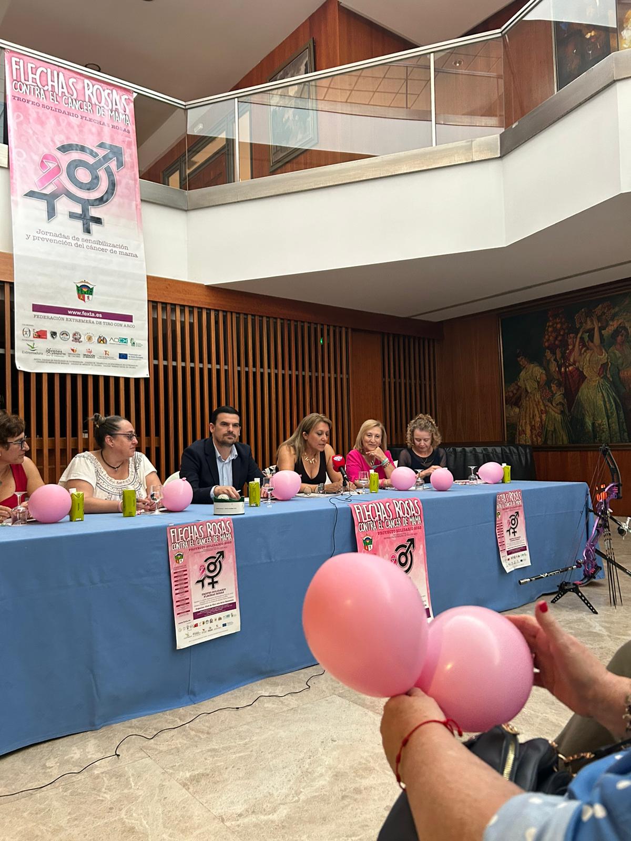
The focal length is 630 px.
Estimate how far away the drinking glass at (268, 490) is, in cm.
331.8
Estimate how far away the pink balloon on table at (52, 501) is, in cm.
252.9
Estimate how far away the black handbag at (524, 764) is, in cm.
83.4
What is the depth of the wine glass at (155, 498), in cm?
299.0
